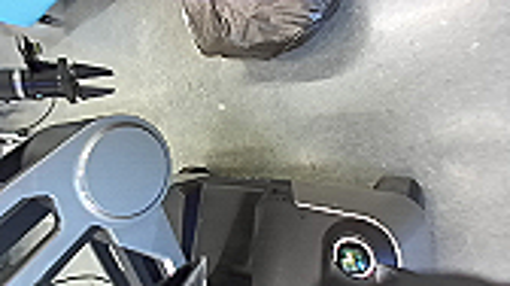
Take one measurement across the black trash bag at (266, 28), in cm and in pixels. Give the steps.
Real size ~ 28.0 cm
Opposite edges: (192, 28), (317, 28)
Apparent size = 317 - 192 = 125 px
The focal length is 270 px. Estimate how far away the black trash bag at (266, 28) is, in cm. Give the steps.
Depth = focal length * real size / apparent size = 270 * 28.0 / 125 = 60.5 cm
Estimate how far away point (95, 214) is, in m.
0.293
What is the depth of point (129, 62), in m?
1.186
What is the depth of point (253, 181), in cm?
57.6
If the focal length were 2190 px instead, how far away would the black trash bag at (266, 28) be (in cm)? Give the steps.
Depth = focal length * real size / apparent size = 2190 * 28.0 / 125 = 490.6 cm
